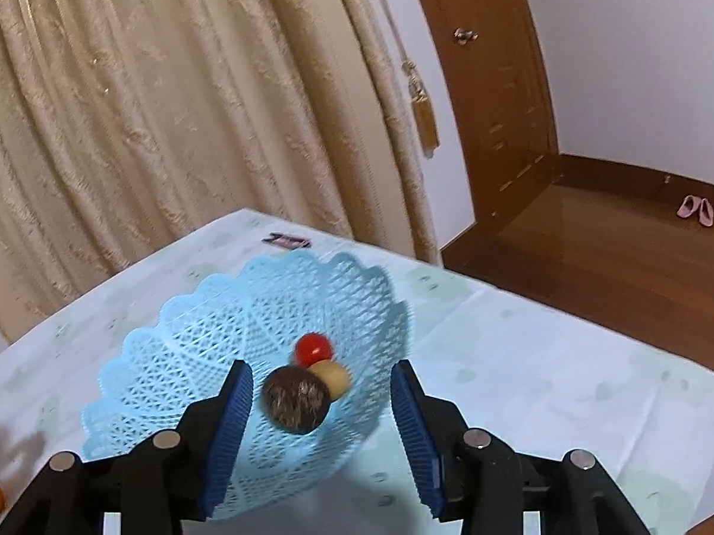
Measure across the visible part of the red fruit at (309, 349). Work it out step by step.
True span ≈ 2.4 cm
Opposite edges: (294, 355), (329, 342)
Span in pixels = sqrt((329 - 294)^2 + (355 - 342)^2) = 37 px
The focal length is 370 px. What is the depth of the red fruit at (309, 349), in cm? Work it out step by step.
Distance = focal length * true span / span in pixels = 370 * 2.4 / 37 = 24.0 cm
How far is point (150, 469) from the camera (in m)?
0.064
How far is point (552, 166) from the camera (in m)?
1.892
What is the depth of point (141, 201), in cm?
75.6
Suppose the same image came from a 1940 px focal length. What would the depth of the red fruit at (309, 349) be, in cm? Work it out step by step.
Distance = focal length * true span / span in pixels = 1940 * 2.4 / 37 = 125.8 cm
